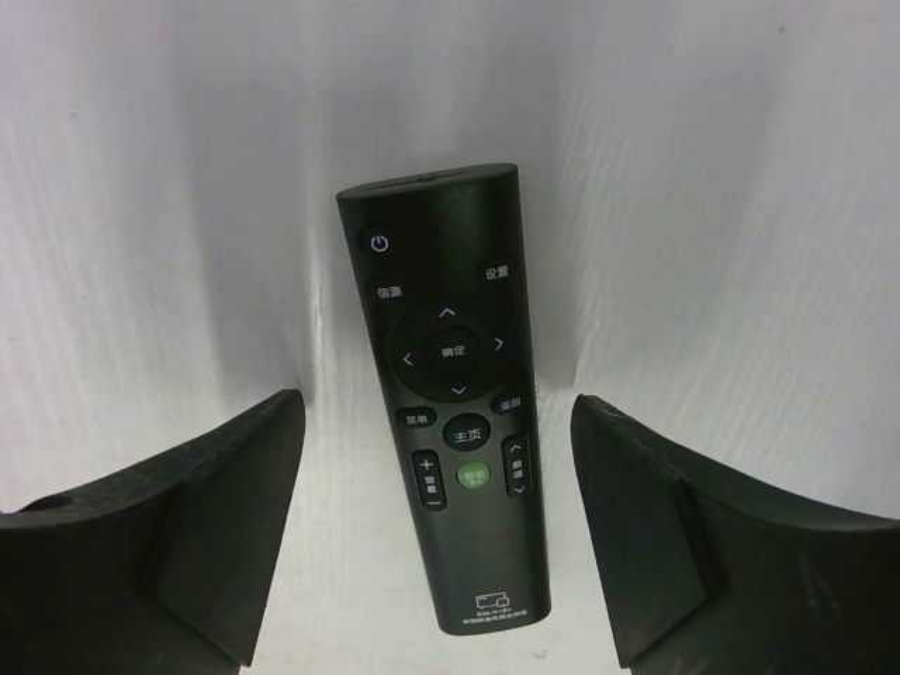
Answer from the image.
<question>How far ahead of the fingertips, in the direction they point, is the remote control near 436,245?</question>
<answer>Roughly 1 cm</answer>
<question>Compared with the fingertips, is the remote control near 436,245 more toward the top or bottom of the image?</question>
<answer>Top</answer>
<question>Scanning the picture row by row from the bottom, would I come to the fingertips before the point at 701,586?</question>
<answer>No</answer>
